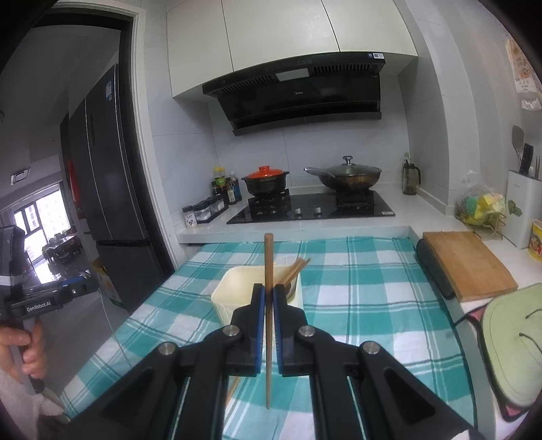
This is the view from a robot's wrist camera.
Point (320, 100) appears at a camera distance of 90 cm.
Point (373, 151) appears at a camera distance of 105 cm.
The teal checked tablecloth near (356, 288) appears at a camera distance of 50 cm.
The cream box near (236, 288) appears at a camera distance of 45 cm.
Point (159, 335) appears at a camera distance of 43 cm.
Point (373, 259) appears at a camera distance of 59 cm.
Of point (139, 107) and point (117, 350), nearest the camera position is point (117, 350).
Relative to the camera, point (293, 360) sits at a depth of 6 cm.
